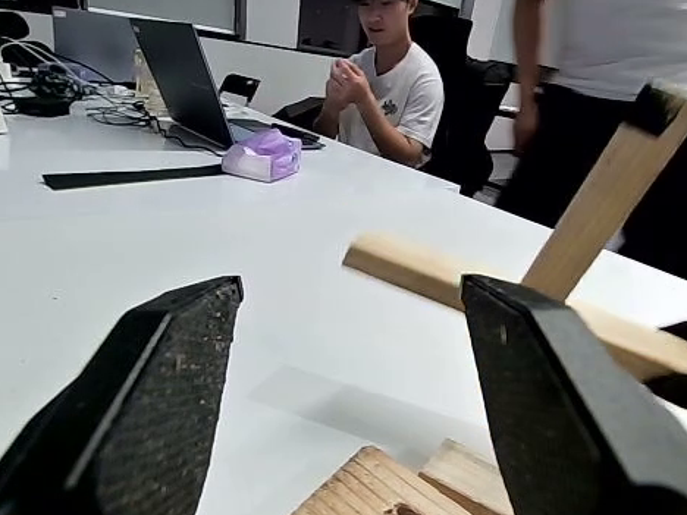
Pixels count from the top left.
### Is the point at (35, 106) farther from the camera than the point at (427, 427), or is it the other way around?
The point at (35, 106)

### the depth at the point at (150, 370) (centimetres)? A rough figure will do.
6 centimetres

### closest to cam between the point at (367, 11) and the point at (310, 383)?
The point at (310, 383)

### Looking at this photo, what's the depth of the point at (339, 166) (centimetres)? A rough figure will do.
89 centimetres

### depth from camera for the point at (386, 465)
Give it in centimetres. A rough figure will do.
22 centimetres

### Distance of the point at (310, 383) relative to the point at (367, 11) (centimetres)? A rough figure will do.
109 centimetres

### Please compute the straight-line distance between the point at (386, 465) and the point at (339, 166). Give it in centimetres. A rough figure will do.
73 centimetres

